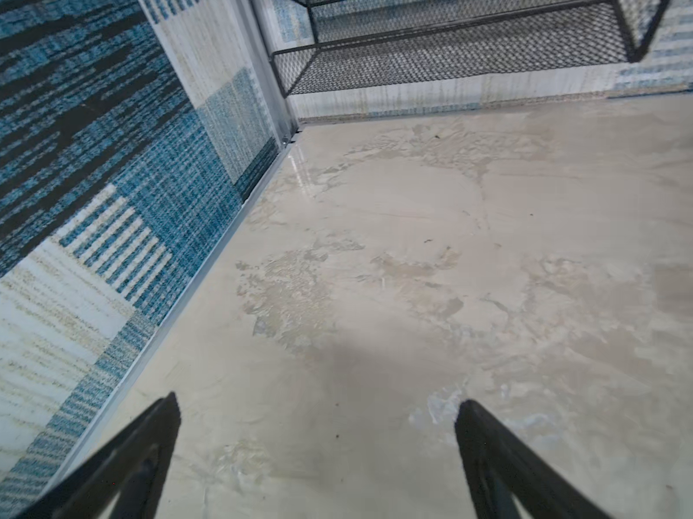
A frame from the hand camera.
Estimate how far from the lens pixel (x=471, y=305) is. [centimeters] 22.3cm
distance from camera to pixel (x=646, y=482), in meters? 0.153m
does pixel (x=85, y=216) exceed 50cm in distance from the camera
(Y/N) N
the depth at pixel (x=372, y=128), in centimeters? 42.1cm
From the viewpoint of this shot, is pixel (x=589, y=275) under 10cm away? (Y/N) N
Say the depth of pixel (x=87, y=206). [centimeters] 24.9cm
